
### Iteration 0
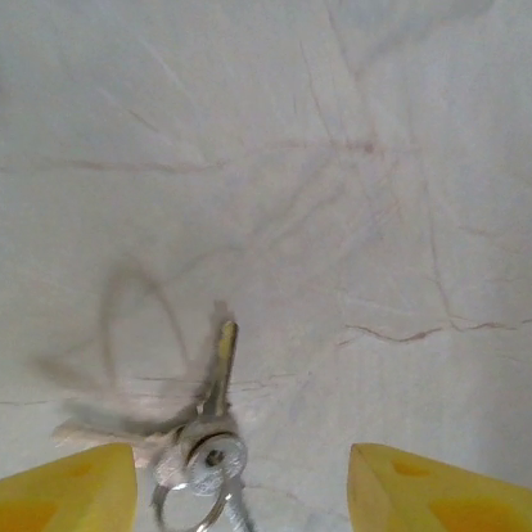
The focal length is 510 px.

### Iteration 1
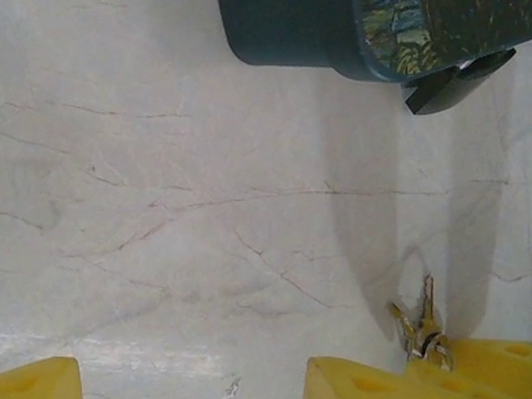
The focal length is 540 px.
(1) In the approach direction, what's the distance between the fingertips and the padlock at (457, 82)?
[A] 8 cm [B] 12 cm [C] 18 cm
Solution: [B]

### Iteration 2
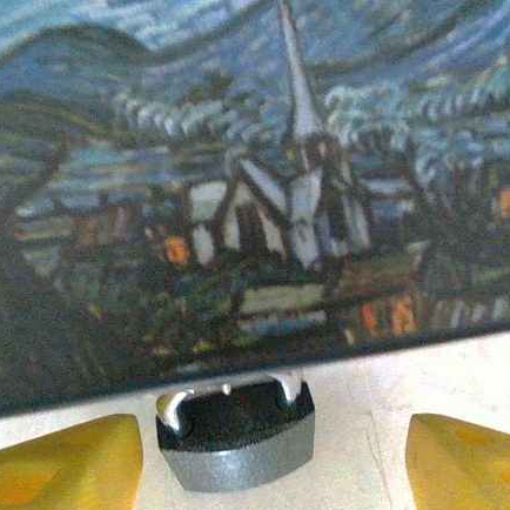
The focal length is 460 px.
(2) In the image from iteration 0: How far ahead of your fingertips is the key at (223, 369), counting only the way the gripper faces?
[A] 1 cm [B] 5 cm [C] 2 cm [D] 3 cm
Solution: [D]
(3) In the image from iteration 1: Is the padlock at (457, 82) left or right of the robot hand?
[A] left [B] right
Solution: [B]
